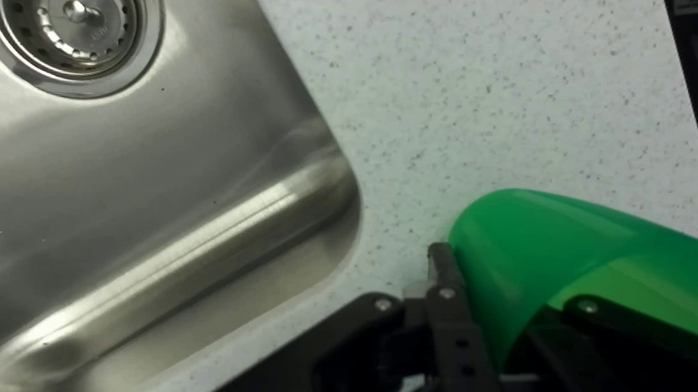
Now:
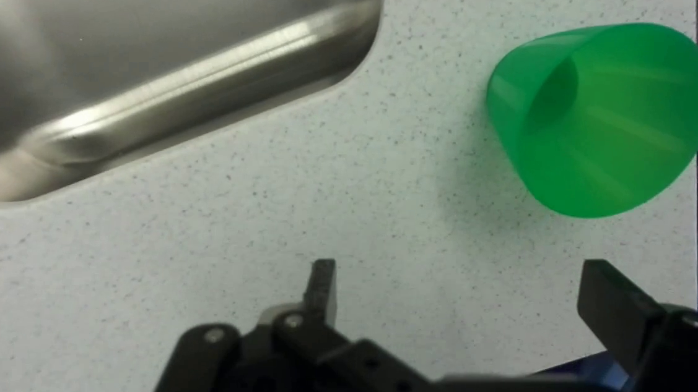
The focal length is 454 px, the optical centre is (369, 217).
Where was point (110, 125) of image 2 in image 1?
[86, 326]
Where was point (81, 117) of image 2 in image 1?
[53, 322]
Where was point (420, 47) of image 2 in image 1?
[412, 229]
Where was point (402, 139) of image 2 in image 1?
hidden
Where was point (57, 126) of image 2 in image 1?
[26, 338]
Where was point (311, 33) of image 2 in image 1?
[289, 192]
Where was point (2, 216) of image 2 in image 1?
out of view
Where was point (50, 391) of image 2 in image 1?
out of view
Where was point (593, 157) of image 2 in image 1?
hidden
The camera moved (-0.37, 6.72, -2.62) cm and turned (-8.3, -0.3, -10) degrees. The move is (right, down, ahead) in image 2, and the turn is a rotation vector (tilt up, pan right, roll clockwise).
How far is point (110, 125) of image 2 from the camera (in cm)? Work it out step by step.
Same point in image 1: (86, 326)
Lens distortion: small
Without the rotation = (86, 326) rotated by (8.3, 0.3, 10) degrees = (85, 209)
Disparity in y = 209 - 125 = 84 px
Pixels from centre = 209 - 217 = -8 px
Depth = (focal length · move down - pixels from centre · move ahead) / disparity = (454 · 6.72 - (-8) · (-2.62)) / 84 = (3050.88 - 20.96) / 84 = 3029.92 / 84 = 36.1 cm
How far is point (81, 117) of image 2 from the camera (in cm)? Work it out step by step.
Same point in image 1: (53, 322)
Lens distortion: small
Without the rotation = (53, 322) rotated by (8.3, 0.3, 10) degrees = (53, 200)
Disparity in y = 200 - 117 = 83 px
Pixels from centre = 200 - 217 = -17 px
Depth = (focal length · move down - pixels from centre · move ahead) / disparity = (454 · 6.72 - (-17) · (-2.62)) / 83 = (3050.88 - 44.54) / 83 = 3006.34 / 83 = 36.2 cm
